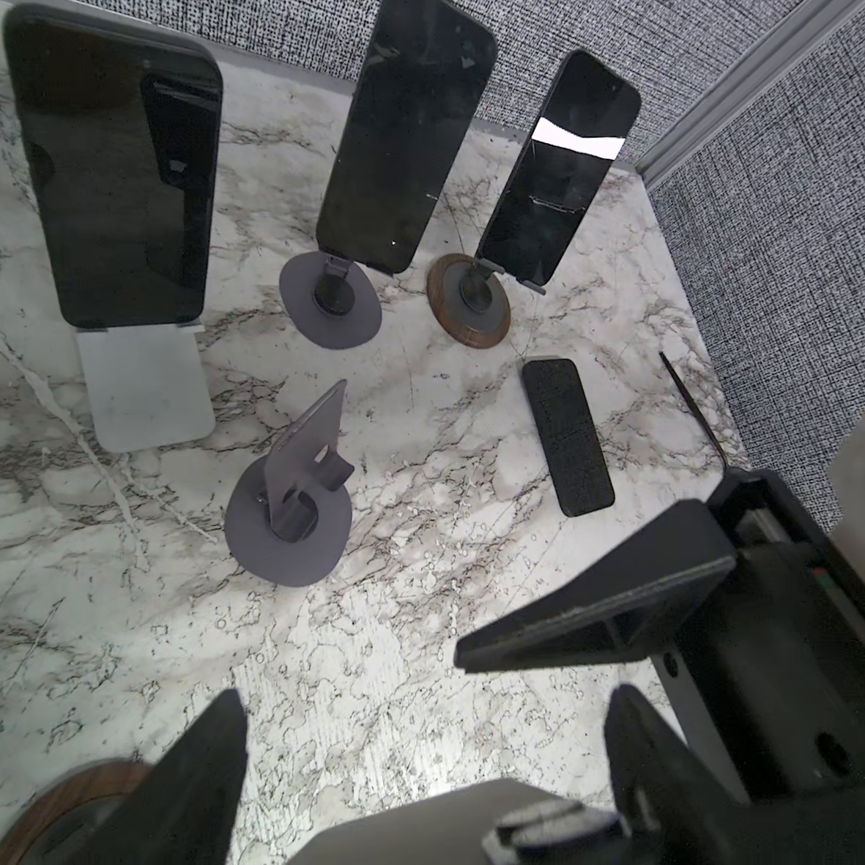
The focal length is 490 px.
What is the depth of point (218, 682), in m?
0.29
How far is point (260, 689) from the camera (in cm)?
29.5
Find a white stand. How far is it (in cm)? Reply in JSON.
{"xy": [146, 387], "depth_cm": 30.7}
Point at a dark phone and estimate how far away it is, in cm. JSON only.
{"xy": [430, 57], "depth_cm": 27.9}
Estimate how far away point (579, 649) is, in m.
0.15
